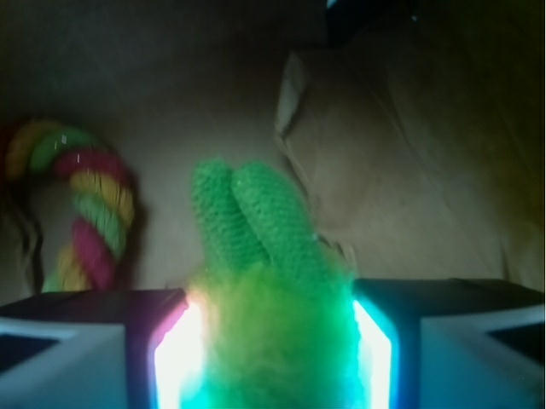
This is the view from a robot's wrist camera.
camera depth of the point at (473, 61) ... 9.4 centimeters.
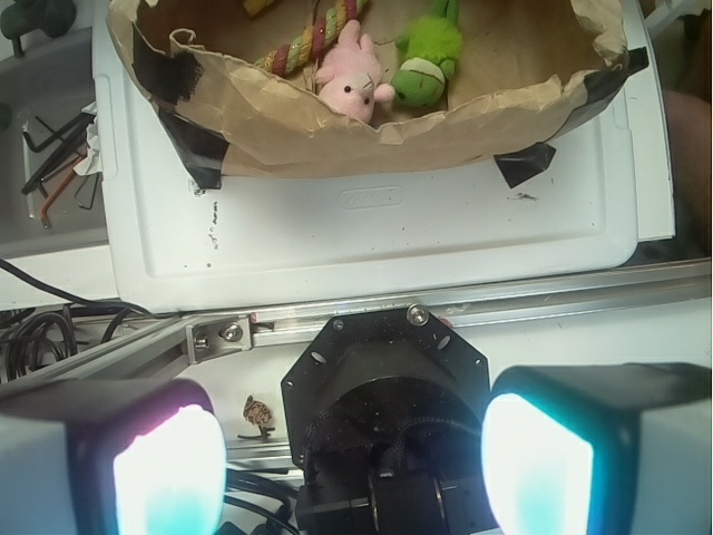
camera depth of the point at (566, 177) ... 27.9 centimeters.
